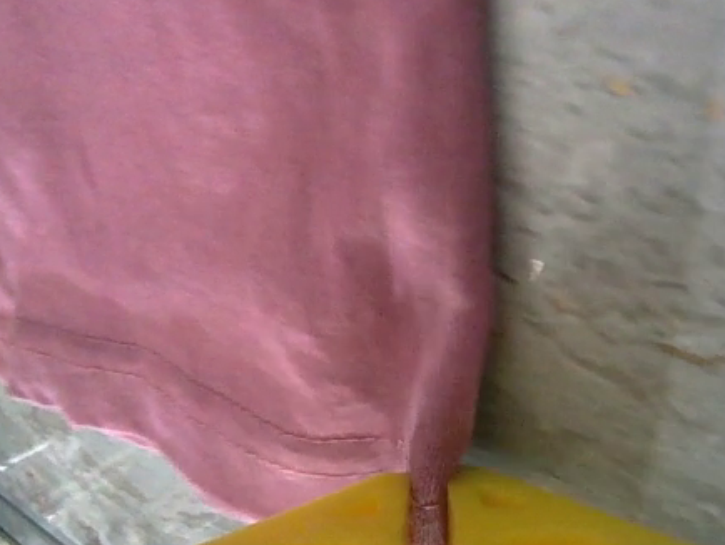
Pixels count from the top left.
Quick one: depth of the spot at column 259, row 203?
The range from the camera to the spot at column 259, row 203 is 10.1 centimetres.

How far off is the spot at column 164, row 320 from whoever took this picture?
By my estimate, the spot at column 164, row 320 is 13.3 centimetres from the camera.

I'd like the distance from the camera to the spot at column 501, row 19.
Along the camera's viewing axis, the spot at column 501, row 19 is 6.6 centimetres out.

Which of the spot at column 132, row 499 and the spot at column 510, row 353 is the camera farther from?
Between the spot at column 132, row 499 and the spot at column 510, row 353, the greater distance from the camera belongs to the spot at column 132, row 499.

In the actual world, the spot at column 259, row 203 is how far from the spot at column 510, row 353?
The estimated distance from the spot at column 510, row 353 to the spot at column 259, row 203 is 4.4 centimetres.

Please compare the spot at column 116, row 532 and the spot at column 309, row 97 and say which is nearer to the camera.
Out of the spot at column 116, row 532 and the spot at column 309, row 97, closest to the camera is the spot at column 309, row 97.

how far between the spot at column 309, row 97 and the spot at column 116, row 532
The actual distance between the spot at column 309, row 97 and the spot at column 116, row 532 is close to 18.8 centimetres.

